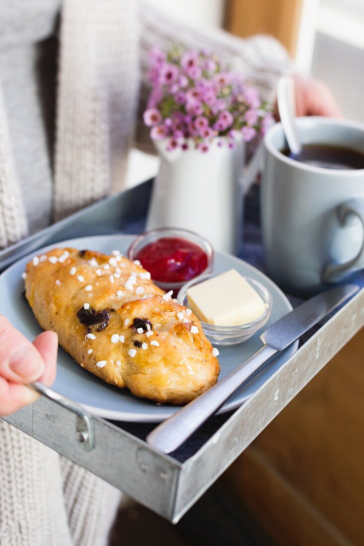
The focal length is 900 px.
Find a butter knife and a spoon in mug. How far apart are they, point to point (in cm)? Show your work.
Butter knife: pixel (248, 368), depth ≈ 59.5 cm
Spoon in mug: pixel (288, 113), depth ≈ 75.5 cm
Gap across the image ≈ 20.3 cm
Depth gap = 75.5 - 59.5 = 16.0 cm
Total distance = √(gap across the image² + depth gap²) = √(20.3² + 16.0²) = 25.8 cm
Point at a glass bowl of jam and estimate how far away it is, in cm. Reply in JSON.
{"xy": [173, 256], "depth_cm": 70.2}
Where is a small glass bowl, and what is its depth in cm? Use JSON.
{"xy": [231, 331], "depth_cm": 63.5}
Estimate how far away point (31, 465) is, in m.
0.733
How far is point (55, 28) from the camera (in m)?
0.853
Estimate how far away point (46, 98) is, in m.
0.880
